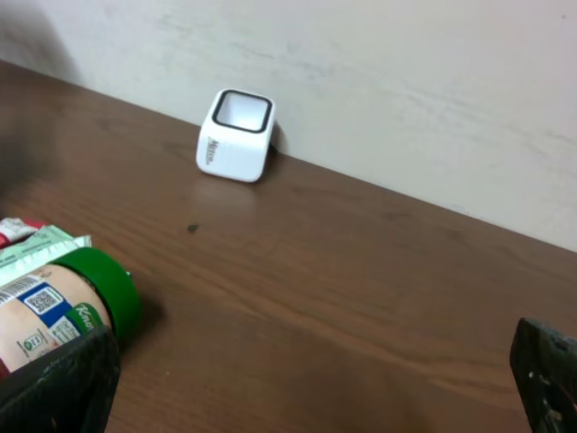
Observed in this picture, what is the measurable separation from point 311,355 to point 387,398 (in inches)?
2.49

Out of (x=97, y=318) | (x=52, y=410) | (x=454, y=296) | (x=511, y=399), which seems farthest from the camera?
(x=454, y=296)

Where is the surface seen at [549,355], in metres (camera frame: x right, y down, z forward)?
(0.054, 0.029, 0.077)

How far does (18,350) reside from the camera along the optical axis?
196 millimetres

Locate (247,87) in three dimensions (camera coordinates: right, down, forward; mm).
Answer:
(-61, -193, 585)

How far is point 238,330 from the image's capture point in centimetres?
30.8

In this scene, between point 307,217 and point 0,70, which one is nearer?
point 307,217

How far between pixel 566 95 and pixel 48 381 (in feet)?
1.95

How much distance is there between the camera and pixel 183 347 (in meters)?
0.28

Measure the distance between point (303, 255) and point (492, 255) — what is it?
0.863 ft

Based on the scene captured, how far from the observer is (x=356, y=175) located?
0.60 meters

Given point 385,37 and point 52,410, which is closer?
point 52,410

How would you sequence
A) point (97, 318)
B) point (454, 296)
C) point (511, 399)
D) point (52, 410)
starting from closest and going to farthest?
point (52, 410) → point (97, 318) → point (511, 399) → point (454, 296)

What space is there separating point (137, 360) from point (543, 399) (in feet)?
0.83

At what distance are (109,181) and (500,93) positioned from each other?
496 millimetres

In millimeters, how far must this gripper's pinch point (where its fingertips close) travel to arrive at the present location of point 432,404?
240

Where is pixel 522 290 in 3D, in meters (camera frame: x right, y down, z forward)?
(0.273, 0.086, 0.439)

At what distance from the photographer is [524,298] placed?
0.43 m

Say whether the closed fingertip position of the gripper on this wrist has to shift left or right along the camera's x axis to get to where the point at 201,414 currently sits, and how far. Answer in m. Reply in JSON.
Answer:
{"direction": "left", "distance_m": 0.059}

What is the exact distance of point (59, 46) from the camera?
2.102ft

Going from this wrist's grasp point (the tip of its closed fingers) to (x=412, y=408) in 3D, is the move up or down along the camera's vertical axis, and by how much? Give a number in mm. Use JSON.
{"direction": "down", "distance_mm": 105}

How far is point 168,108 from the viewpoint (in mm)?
636

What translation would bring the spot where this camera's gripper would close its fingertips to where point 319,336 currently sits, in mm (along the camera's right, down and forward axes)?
(21, 64, 225)

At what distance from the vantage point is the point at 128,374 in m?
0.26

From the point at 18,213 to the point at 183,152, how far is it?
0.22 metres

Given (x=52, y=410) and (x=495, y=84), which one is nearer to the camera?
(x=52, y=410)

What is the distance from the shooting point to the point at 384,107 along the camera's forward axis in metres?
0.54
